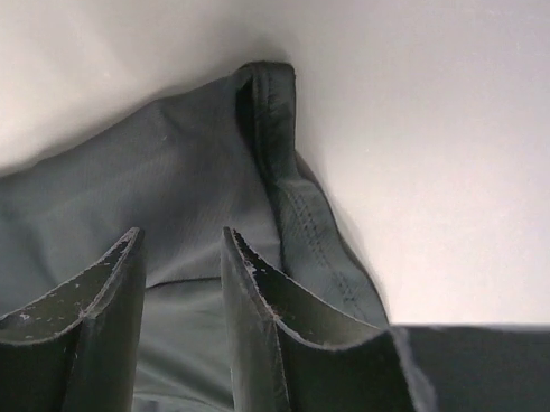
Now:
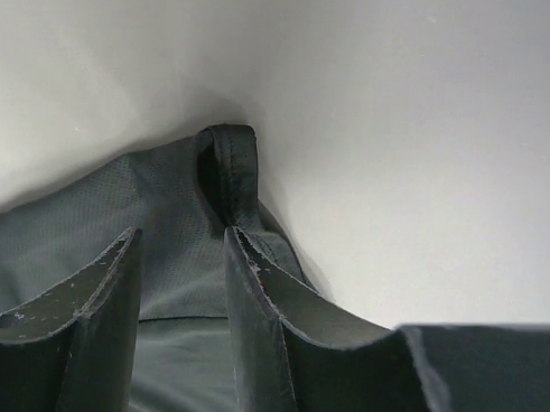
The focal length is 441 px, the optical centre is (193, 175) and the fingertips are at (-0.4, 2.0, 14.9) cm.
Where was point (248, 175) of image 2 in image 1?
[285, 118]
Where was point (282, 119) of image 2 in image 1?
[324, 54]
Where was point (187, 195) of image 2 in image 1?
[222, 138]
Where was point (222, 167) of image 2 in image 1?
[258, 109]
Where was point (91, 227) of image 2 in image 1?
[118, 181]
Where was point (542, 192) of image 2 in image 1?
out of view
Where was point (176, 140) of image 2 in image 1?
[211, 82]
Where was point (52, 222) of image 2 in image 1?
[78, 176]
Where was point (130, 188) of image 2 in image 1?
[161, 136]
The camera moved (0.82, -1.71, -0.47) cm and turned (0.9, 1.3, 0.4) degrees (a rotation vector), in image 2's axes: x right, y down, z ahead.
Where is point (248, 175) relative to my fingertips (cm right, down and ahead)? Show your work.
In image 1: (285, 118)
Lens distortion: small
Without the rotation = (285, 118) rotated by (-0.9, -1.3, -0.4) degrees = (274, 125)
Disparity in y = 125 - 175 = -50 px
Pixels from centre = 125 - 175 = -50 px
Depth = (focal length × move down - pixels from centre × move ahead) / disparity = (441 × (-1.71) - (-50) × (-0.47)) / (-50) = (-754.11 - 23.5) / (-50) = -777.61 / (-50) = 15.6 cm
Right of the camera = (x - centre x) × depth / focal length = (248 - 193) × 15.6 / 441 = 1.9 cm
Down from the camera = (y - centre y) × depth / focal length = (175 - 175) × 15.6 / 441 = 0.0 cm
From the fingertips = (right, down, depth) - fingertips = (1.9, 0.0, 15.6) - (-0.4, 2.0, 14.9) = (2.3, -2.0, 0.7) cm
Between the fingers? no
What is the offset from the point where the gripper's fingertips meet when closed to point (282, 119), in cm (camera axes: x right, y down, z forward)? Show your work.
In image 1: (324, 54)
Lens distortion: small
Without the rotation = (324, 54) rotated by (-0.9, -1.3, -0.4) degrees = (312, 61)
Disparity in y = 61 - 119 = -58 px
Pixels from centre = 61 - 175 = -114 px
Depth = (focal length × move down - pixels from centre × move ahead) / disparity = (441 × (-1.71) - (-114) × (-0.47)) / (-58) = (-754.11 - 53.58) / (-58) = -807.69 / (-58) = 13.9 cm
Right of the camera = (x - centre x) × depth / focal length = (282 - 193) × 13.9 / 441 = 2.8 cm
Down from the camera = (y - centre y) × depth / focal length = (119 - 175) × 13.9 / 441 = -1.8 cm
From the fingertips = (right, down, depth) - fingertips = (2.8, -1.8, 13.9) - (-0.4, 2.0, 14.9) = (3.2, -3.8, -1.0) cm
Between the fingers? no
